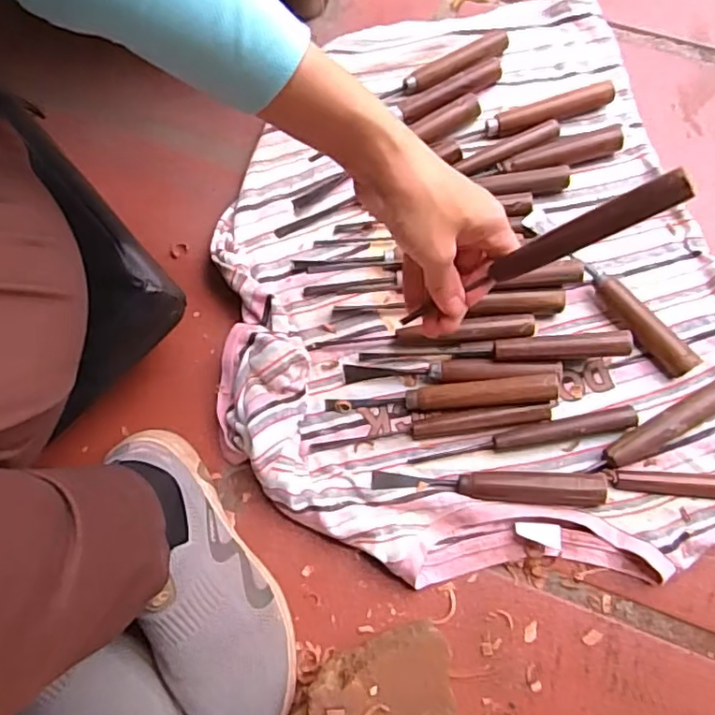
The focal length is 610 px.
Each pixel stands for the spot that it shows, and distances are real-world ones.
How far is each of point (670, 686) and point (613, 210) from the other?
0.341 meters

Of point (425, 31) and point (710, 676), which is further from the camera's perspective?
point (425, 31)

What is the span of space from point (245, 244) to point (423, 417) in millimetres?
218

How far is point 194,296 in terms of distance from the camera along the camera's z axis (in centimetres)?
53.7

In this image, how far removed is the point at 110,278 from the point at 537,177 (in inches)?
14.49

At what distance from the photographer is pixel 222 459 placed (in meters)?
0.492

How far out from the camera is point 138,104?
0.633 m

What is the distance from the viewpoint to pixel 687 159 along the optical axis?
57.4 cm

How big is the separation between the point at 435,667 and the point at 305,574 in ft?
0.418

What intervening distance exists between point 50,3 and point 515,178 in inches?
15.23

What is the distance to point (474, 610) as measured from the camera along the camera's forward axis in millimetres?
454

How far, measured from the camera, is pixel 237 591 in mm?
422

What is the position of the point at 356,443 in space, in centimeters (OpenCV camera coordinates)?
(-0.1, 6.9, 49.2)

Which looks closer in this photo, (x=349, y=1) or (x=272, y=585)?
(x=272, y=585)

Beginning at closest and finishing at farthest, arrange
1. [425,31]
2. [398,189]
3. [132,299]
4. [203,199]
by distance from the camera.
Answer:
[398,189], [132,299], [203,199], [425,31]

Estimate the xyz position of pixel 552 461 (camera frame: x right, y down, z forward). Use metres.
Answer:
(0.154, 0.082, 0.483)

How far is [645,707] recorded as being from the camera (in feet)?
1.420

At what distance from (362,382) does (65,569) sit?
1.025 feet

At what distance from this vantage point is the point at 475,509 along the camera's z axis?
0.463 m

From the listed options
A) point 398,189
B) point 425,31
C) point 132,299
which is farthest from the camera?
point 425,31

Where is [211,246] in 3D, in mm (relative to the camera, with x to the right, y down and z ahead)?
(-128, -97, 538)

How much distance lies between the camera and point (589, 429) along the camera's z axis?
0.475m

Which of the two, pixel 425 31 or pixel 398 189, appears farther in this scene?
pixel 425 31
